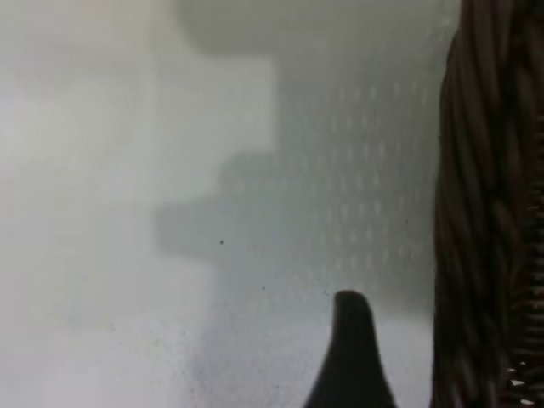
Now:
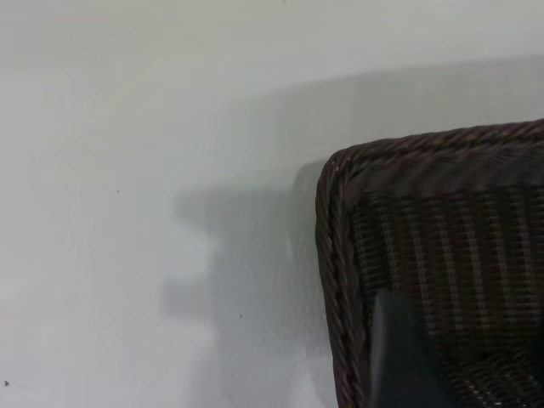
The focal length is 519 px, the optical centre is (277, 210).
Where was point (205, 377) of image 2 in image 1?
[154, 335]
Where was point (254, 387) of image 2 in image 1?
[243, 356]
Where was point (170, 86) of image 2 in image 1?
out of view
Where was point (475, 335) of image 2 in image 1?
out of view
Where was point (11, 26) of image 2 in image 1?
out of view
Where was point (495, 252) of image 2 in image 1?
out of view
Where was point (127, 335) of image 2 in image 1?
[5, 252]
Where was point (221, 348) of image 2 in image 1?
[185, 289]
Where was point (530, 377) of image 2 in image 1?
on the gripper
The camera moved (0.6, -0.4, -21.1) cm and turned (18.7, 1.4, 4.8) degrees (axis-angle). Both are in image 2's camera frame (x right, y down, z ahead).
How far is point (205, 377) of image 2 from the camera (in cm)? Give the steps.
Same point in image 1: (154, 335)
Lens distortion: small
Corrected for the turn = (154, 335) rotated by (-18.7, -1.4, -4.8) degrees = (141, 552)
Shift in y = 552 - 377 = 175 px
Pixels from centre = 552 - 210 = 342 px
Depth = (focal length · move down - pixels from centre · move ahead) / shift = (519 · (-0.4) - 342 · (-21.1)) / 175 = (-207.6 - (-7216.2)) / 175 = 7008.6 / 175 = 40.0 cm
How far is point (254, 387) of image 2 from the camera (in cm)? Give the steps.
Same point in image 1: (243, 356)
Lens distortion: small
Corrected for the turn = (243, 356) rotated by (-18.7, -1.4, -4.8) degrees = (246, 569)
Shift in y = 569 - 387 = 182 px
Pixels from centre = 569 - 210 = 359 px
Depth = (focal length · move down - pixels from centre · move ahead) / shift = (519 · (-0.4) - 359 · (-21.1)) / 182 = (-207.6 - (-7574.9)) / 182 = 7367.3 / 182 = 40.5 cm
